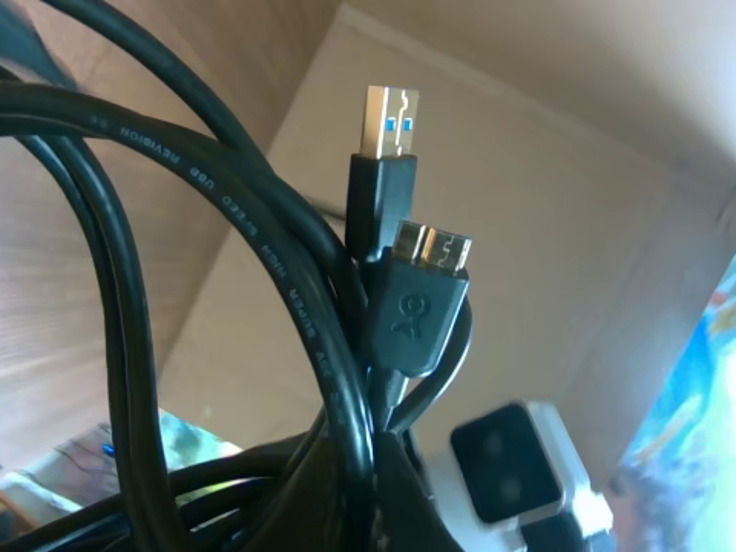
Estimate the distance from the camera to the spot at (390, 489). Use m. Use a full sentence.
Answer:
The scene depth at the spot at (390, 489) is 0.068 meters.
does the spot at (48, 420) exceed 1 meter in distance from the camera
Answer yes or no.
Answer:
no
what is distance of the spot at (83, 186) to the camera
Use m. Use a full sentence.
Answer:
In camera coordinates, the spot at (83, 186) has a depth of 0.098 meters.
